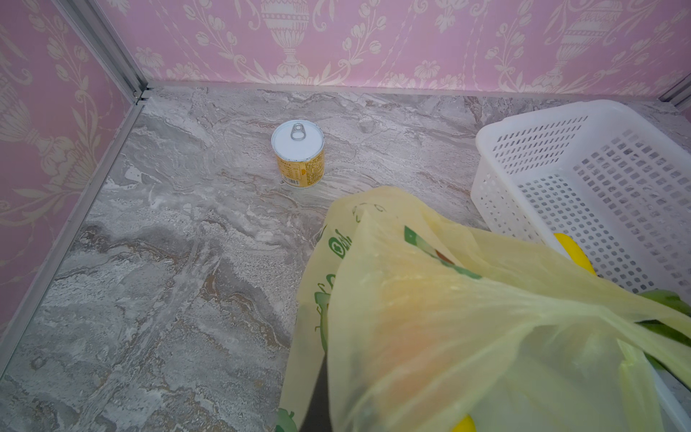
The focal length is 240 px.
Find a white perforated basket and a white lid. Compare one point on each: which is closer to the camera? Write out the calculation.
White perforated basket: pixel (581, 171), depth ≈ 41.0 cm
White lid: pixel (298, 135), depth ≈ 35.2 cm
Depths: 35.2 < 41.0
Closer: white lid
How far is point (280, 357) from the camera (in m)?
0.274
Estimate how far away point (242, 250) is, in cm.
33.0
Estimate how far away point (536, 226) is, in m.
0.251
